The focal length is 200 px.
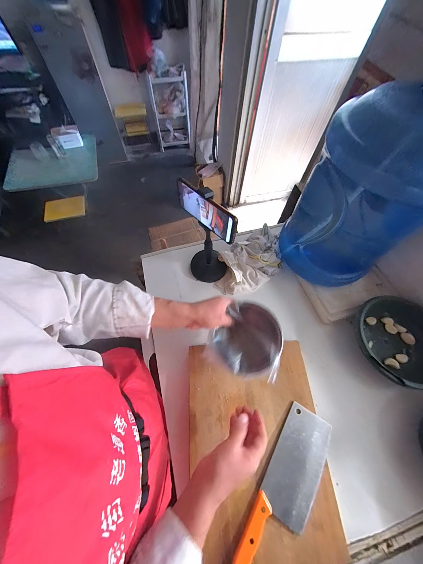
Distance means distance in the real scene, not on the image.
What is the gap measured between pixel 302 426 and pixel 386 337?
323 millimetres

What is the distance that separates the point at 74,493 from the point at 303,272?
0.632 metres

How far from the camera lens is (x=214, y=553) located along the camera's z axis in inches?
14.03

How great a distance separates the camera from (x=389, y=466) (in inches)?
17.84

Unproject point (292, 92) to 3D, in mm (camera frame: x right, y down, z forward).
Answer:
(500, -1166, 1256)

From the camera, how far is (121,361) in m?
0.438

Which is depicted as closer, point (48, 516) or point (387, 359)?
point (48, 516)

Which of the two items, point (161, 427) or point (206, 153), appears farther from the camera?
point (206, 153)

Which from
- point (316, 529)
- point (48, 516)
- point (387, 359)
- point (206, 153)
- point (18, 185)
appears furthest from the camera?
point (206, 153)

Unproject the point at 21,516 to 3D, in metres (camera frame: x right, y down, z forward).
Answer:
(-0.115, 0.143, 0.124)

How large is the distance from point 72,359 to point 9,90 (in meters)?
2.286

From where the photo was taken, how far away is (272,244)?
2.100ft

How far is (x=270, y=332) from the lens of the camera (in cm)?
41.1

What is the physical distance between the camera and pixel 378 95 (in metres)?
0.350

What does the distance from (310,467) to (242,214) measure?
1.834m

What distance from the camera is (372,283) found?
60.1cm

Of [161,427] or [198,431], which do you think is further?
[198,431]

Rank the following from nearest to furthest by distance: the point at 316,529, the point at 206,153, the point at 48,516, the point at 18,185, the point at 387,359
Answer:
the point at 48,516 → the point at 316,529 → the point at 387,359 → the point at 18,185 → the point at 206,153

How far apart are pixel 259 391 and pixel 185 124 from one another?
2682 millimetres

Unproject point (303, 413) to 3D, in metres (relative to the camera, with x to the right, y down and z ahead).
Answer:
(0.201, 0.288, 0.448)

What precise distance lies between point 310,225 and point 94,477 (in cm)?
59.4

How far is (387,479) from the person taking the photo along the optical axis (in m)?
0.436

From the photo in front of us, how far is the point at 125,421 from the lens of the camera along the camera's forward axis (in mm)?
255
